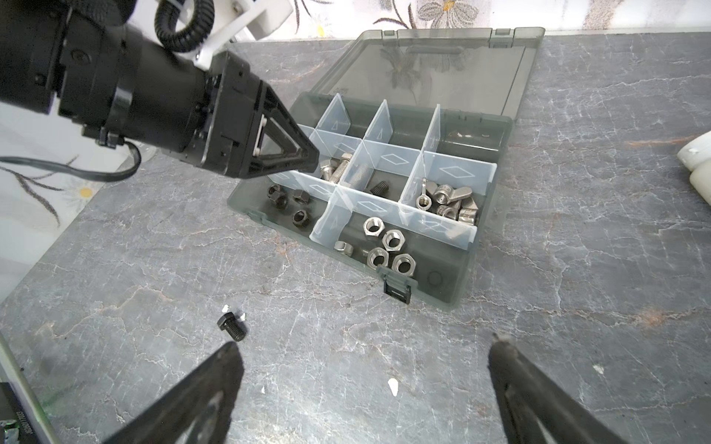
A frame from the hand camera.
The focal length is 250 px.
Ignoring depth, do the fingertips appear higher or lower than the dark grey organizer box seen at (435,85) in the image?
In the image, the fingertips appear lower than the dark grey organizer box seen at (435,85).
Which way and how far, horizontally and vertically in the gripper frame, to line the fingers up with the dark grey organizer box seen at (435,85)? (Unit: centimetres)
In the gripper's frame, pointing the fingers straight at the dark grey organizer box seen at (435,85) calls for a shift of 11.0 centimetres right and 8.3 centimetres up.
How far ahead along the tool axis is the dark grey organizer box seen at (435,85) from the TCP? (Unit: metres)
Projected onto the approach axis, the distance from the fingertips to the dark grey organizer box seen at (435,85) comes to 0.363 metres.
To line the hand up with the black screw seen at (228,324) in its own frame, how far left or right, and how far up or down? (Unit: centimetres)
In gripper coordinates, pointing the fingers straight at the black screw seen at (228,324) calls for a shift of 15.5 centimetres left and 14.6 centimetres down.
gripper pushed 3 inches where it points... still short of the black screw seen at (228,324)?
yep
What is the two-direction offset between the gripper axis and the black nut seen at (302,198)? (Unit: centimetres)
To center the black nut seen at (302,198) on the tool axis, the gripper moves 8.1 centimetres left and 4.1 centimetres down.
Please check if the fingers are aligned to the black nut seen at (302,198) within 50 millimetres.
nope
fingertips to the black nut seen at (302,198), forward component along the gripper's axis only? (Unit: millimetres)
Projected onto the approach axis, the distance from the fingertips to the black nut seen at (302,198) comes to 245 millimetres.
